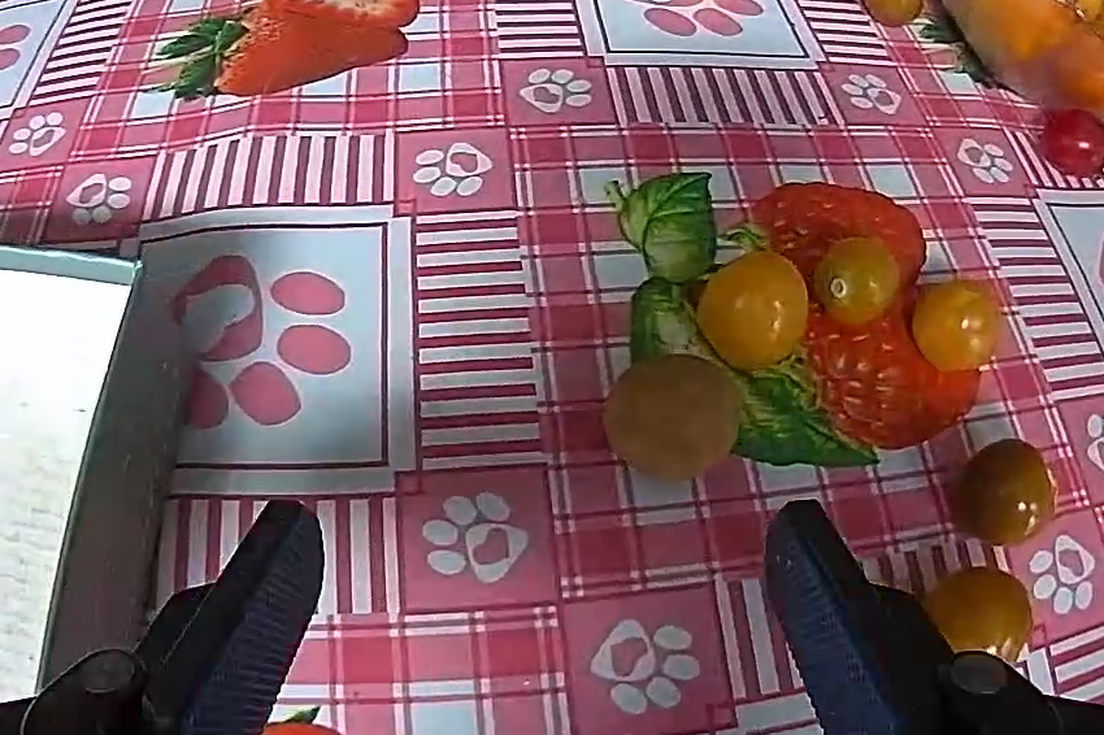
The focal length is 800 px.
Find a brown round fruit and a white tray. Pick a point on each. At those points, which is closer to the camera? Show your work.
Brown round fruit: pixel (672, 416), depth ~ 14.5 cm
White tray: pixel (120, 401), depth ~ 12.3 cm
Depths: 12.3 < 14.5
Closer: white tray
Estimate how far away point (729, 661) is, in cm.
13.6
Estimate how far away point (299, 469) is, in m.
0.15
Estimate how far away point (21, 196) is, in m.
0.19
